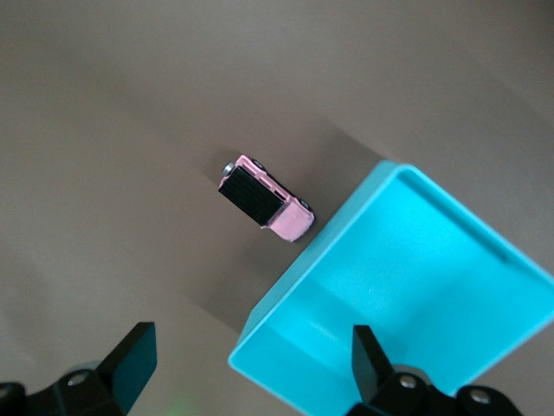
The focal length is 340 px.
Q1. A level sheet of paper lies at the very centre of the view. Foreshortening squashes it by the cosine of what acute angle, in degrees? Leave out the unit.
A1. 18

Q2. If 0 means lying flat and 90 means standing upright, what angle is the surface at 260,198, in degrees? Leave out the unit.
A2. 2

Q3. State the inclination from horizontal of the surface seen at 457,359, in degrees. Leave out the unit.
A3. 85

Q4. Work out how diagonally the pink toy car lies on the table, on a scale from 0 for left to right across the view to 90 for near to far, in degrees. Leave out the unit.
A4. 40

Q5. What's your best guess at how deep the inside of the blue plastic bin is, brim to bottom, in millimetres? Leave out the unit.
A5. 98

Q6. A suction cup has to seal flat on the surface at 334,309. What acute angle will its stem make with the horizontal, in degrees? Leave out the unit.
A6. 90

